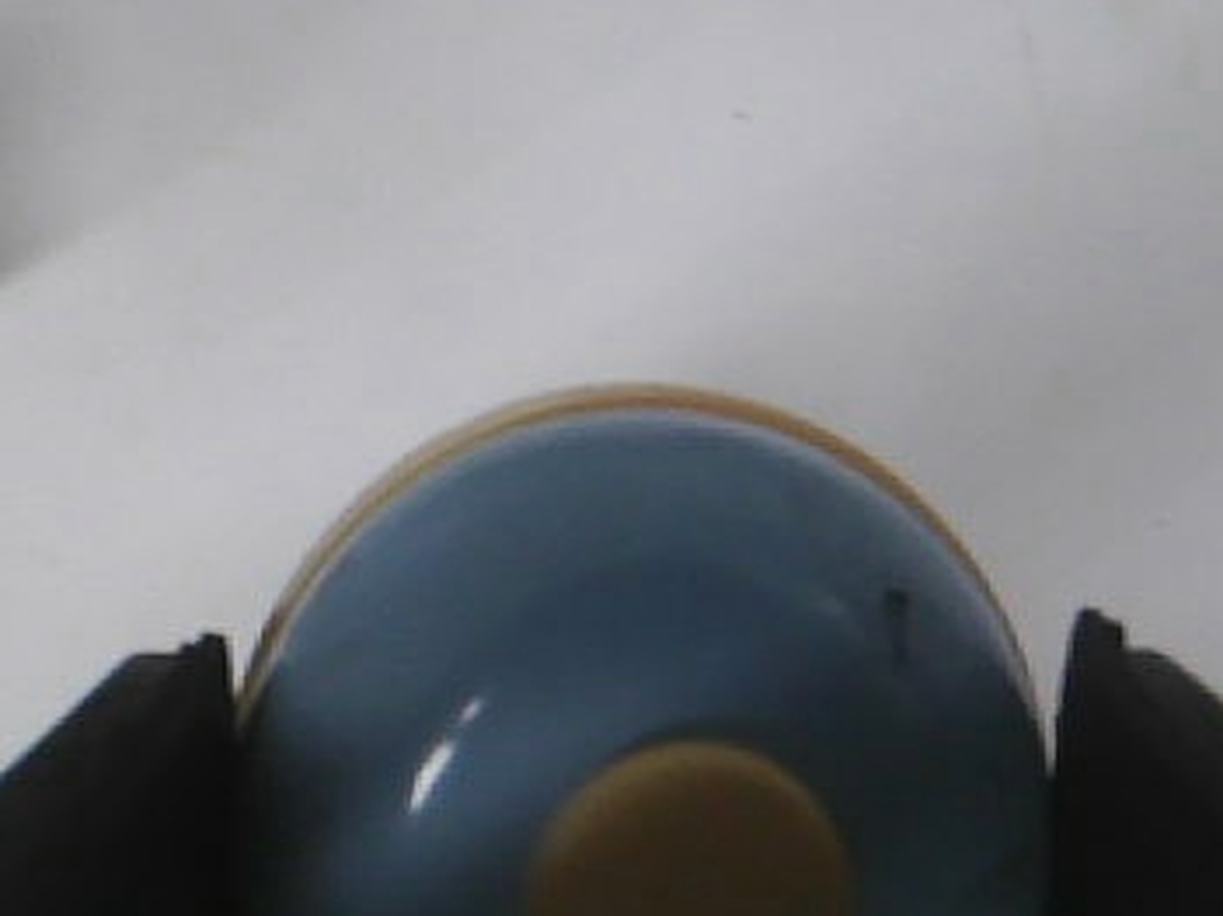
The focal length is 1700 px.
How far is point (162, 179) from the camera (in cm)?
24.5
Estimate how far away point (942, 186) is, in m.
0.25
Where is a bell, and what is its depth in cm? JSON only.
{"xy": [649, 851], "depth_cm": 9.9}
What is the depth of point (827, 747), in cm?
10.4
